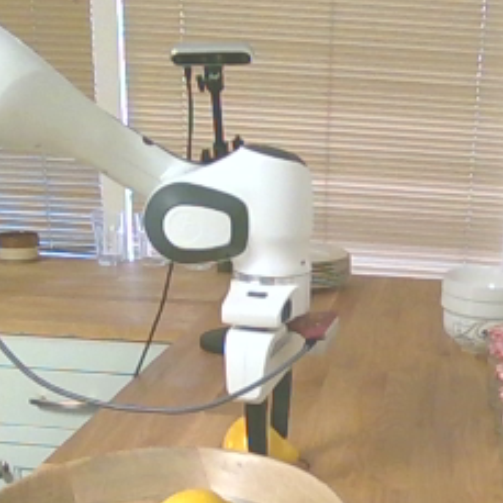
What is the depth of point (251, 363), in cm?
88.4
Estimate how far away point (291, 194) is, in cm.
88.9
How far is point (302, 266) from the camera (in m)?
0.925
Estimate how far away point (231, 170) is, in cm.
88.5
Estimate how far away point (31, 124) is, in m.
0.868
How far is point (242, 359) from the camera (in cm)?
88.5
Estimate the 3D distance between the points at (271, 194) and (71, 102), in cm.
23.5
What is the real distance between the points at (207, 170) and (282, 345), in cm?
20.4
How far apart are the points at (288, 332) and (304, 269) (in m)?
0.093
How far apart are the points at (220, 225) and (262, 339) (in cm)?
12.4
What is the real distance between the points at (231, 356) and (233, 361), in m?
0.005
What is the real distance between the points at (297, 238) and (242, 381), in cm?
16.1
